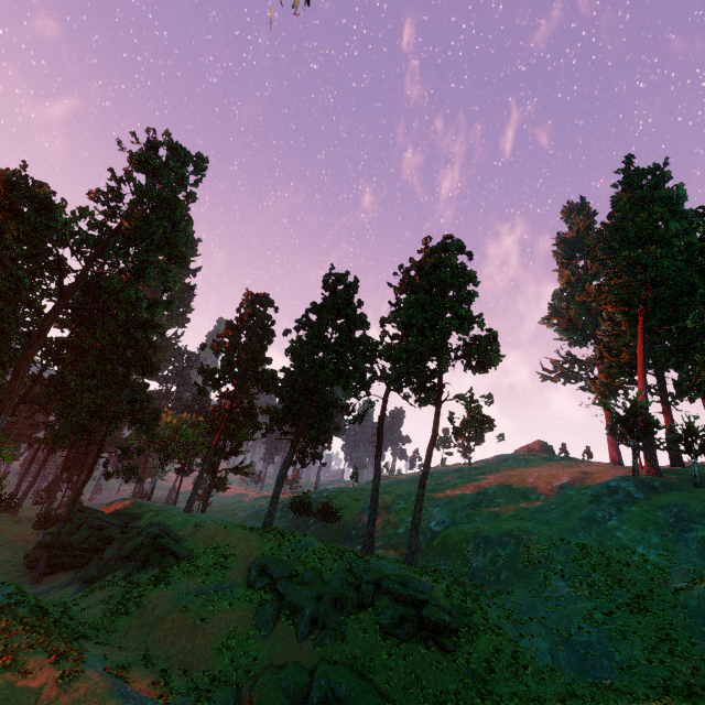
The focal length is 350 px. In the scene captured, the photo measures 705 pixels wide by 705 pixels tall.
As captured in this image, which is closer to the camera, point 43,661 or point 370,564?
point 43,661

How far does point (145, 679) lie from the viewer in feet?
61.1

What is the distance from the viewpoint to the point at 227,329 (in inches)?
1885

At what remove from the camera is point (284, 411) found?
135 feet

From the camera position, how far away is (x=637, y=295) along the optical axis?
5456 cm

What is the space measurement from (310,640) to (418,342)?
80.3ft

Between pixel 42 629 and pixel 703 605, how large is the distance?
37772 mm

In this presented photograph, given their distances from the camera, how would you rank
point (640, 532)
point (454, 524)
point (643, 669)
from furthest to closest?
point (454, 524) > point (640, 532) > point (643, 669)

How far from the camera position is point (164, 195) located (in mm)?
40375

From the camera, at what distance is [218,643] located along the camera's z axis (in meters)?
21.4

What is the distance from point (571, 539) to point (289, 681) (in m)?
25.9

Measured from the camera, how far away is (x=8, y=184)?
32625mm

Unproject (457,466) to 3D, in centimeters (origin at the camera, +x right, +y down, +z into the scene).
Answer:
(2218, 2404, 7431)

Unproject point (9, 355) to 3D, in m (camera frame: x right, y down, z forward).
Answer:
(-40.18, 0.32, 41.28)

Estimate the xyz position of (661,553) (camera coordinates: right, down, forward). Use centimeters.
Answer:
(2427, 1579, 2769)

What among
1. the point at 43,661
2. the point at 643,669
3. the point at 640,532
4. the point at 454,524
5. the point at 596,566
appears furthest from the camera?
the point at 454,524

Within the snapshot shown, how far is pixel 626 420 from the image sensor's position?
42.4 metres

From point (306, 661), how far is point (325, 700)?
3731mm

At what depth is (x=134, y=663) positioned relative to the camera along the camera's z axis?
19531 mm

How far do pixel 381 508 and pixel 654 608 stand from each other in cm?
2839

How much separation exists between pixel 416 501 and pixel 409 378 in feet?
42.6

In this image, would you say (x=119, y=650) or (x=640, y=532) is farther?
(x=640, y=532)

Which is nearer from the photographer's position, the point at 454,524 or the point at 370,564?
the point at 370,564
